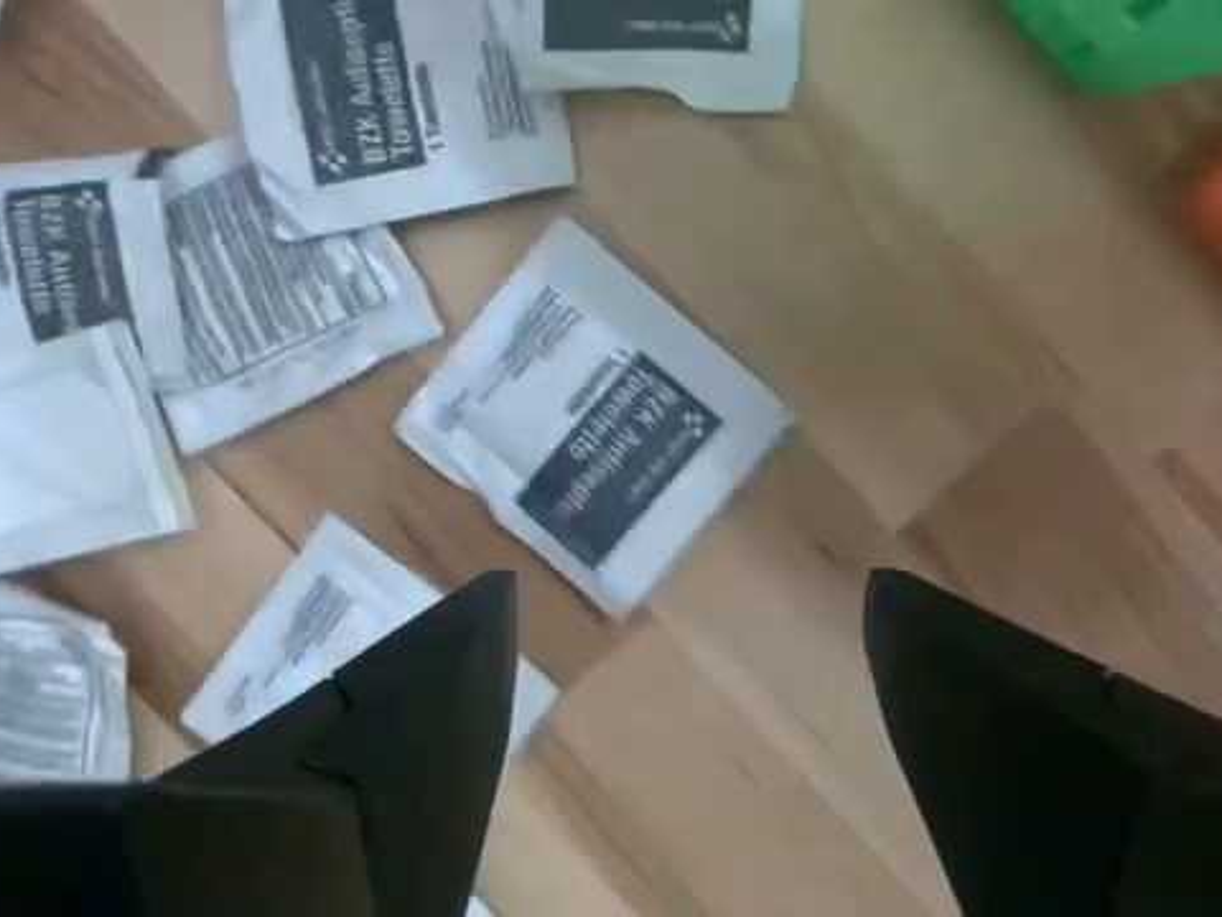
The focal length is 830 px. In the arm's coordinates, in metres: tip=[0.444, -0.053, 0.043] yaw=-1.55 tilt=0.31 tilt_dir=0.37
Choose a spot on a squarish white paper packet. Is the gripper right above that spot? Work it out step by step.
Squarish white paper packet: at (596, 439)
Spot straight below the gripper: (709, 542)
Error right in the picture ≈ -0.021 m
Error up in the picture ≈ 0.019 m
Picture right, in the arm's axes = (cos(yaw), sin(yaw)) = (cos(-1.55), sin(-1.55)) = (0.021, -1.000)
Picture up, in the arm's axes = (-sin(yaw), cos(yaw)) = (1.000, 0.021)
Move = error right × picture right + error up × picture up = -0.021 × (0.021, -1.000) + 0.019 × (1.000, 0.021) = (0.019, 0.021) m
New position = tip + move = (0.444, -0.053) + (0.019, 0.021) = (0.463, -0.032) m
Distance to move = √(0.019² + 0.021²) = 0.028 m
Lined up (within 0.02 m)? 0.028 ≥ 0.02, so no
